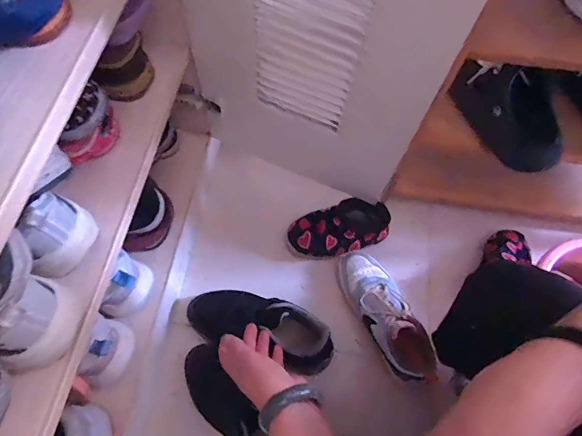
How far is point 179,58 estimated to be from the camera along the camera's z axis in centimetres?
61.1

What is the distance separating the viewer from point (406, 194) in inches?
32.41

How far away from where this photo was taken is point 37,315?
36.6cm

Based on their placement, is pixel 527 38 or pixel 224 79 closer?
pixel 527 38

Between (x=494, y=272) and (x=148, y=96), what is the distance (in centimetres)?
66.1

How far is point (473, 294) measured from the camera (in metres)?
0.74

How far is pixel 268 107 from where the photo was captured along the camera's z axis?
2.149 feet

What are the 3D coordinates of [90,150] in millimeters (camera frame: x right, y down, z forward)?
(-244, -82, 478)

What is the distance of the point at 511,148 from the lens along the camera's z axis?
640 millimetres

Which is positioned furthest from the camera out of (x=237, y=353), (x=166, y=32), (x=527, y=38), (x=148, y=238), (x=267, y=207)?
(x=267, y=207)

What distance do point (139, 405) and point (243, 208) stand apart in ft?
1.40

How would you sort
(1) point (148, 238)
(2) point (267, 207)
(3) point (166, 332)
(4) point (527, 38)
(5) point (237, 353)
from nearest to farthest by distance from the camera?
(5) point (237, 353), (4) point (527, 38), (1) point (148, 238), (3) point (166, 332), (2) point (267, 207)

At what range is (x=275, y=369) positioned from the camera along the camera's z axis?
1.399 feet

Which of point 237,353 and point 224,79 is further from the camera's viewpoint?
point 224,79

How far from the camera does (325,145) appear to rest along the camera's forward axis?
0.68 m

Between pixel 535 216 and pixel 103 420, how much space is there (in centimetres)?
88.4

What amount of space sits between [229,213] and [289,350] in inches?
13.64

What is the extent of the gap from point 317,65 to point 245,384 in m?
0.41

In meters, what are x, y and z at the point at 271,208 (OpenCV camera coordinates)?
(-0.045, -0.021, 0.893)

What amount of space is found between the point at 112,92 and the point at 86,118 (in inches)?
5.68

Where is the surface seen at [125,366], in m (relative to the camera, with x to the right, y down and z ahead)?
(-0.245, 0.219, 0.582)

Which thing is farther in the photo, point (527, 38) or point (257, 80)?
point (257, 80)

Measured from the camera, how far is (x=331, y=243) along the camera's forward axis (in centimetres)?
76.7
